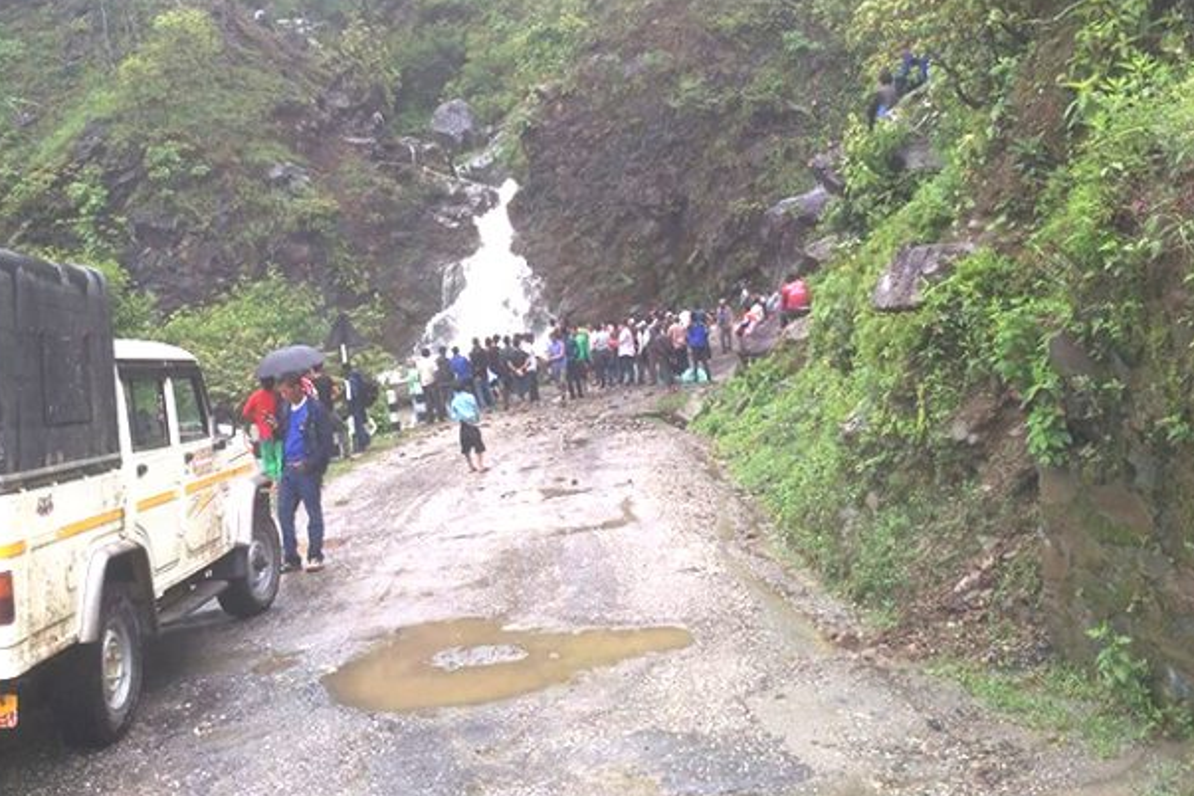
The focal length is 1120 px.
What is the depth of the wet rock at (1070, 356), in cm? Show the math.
Edge pixels: (1060, 330), (1094, 376)
Real size ≈ 29.1 cm
Size in the image = √((1094 - 1060)² + (376 - 330)²) = 57 px
Distance = focal length × real size / size in the image = 1120 × 29.1 / 57 = 571.8 cm
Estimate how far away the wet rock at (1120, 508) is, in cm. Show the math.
Edge pixels: (1096, 514), (1152, 514)
Real size ≈ 26.7 cm
Size in the image = 1152 - 1096 = 56 px
Distance = focal length × real size / size in the image = 1120 × 26.7 / 56 = 534.0 cm
